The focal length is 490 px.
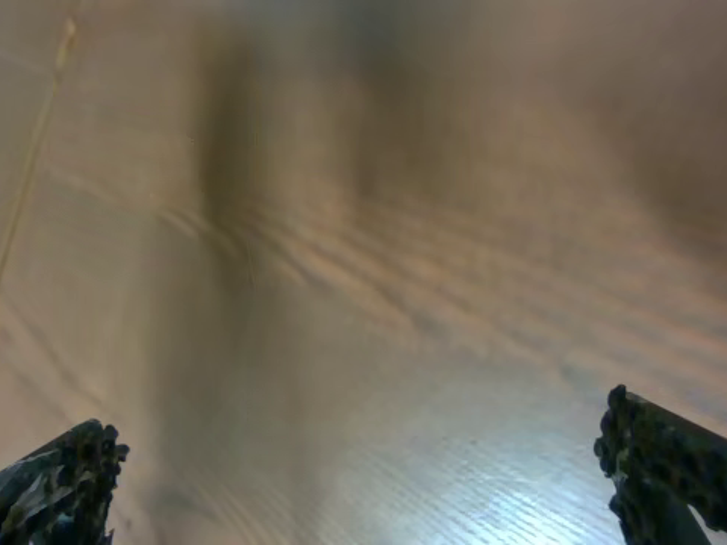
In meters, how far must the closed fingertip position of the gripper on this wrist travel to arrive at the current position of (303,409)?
0.228

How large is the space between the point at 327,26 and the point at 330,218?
0.492 feet

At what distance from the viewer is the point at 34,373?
22.30 inches

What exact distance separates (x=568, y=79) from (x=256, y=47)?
26.7 centimetres

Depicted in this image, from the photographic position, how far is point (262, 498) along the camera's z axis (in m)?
0.322

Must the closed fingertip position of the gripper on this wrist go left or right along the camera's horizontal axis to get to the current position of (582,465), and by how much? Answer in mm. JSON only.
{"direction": "right", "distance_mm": 100}

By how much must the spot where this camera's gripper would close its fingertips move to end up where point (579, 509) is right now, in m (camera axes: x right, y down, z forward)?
(0.098, 0.068, 0.121)

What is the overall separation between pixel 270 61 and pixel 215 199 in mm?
121

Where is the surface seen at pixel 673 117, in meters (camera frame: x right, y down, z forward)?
(0.135, -0.068, 0.220)

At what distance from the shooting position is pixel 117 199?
509 millimetres

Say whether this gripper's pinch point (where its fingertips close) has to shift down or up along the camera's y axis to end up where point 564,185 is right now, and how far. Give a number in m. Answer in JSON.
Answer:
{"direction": "up", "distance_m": 0.077}

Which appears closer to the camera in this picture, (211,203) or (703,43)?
(703,43)

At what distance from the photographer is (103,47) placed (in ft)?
1.969

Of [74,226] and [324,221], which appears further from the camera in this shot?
[74,226]

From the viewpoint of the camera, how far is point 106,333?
18.77 inches

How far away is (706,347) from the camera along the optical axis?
200mm

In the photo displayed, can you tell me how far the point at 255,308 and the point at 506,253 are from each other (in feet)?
0.611

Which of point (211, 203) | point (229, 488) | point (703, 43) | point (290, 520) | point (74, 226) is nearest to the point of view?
point (703, 43)

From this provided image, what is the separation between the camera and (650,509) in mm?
83

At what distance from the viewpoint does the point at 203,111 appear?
0.439 meters

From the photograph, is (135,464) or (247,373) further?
(135,464)

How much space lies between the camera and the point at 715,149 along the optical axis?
0.685 feet

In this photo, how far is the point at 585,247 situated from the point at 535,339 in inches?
1.92

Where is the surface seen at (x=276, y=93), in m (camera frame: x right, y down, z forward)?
(-0.069, -0.141, 0.382)

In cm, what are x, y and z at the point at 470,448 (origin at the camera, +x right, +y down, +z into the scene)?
(5.3, 8.8, 24.8)

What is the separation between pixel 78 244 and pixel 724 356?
1.940 feet

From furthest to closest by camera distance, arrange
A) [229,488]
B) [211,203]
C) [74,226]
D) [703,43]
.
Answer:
[74,226] > [211,203] > [229,488] > [703,43]
